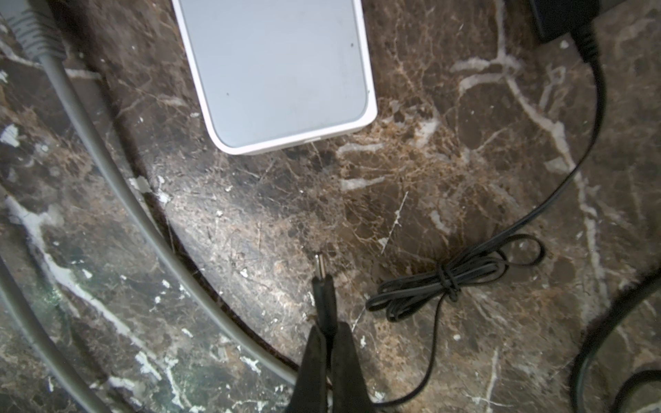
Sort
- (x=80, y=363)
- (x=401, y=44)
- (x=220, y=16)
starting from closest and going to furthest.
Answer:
1. (x=220, y=16)
2. (x=401, y=44)
3. (x=80, y=363)

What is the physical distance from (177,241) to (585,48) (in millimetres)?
225

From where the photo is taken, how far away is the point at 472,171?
123mm

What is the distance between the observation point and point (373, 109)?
0.095m

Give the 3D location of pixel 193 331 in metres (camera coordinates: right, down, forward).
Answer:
(-0.079, 0.068, 0.133)

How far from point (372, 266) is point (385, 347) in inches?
1.94

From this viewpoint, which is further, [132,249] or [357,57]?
[132,249]

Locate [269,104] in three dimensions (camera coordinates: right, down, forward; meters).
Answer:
(-0.025, -0.038, 0.094)

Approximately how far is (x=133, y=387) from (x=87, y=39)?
17.7cm

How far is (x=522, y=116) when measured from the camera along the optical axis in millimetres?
119

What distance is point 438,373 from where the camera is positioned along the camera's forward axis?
0.143 meters

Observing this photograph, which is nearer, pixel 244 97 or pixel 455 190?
pixel 244 97

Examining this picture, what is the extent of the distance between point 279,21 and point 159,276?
13.2 cm

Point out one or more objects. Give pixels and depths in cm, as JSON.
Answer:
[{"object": "black barrel plug", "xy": [324, 286], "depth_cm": 8.2}]

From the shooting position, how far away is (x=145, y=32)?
107 millimetres

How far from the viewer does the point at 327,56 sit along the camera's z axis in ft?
0.300

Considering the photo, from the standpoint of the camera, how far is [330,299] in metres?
0.084

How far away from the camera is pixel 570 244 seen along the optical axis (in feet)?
0.433
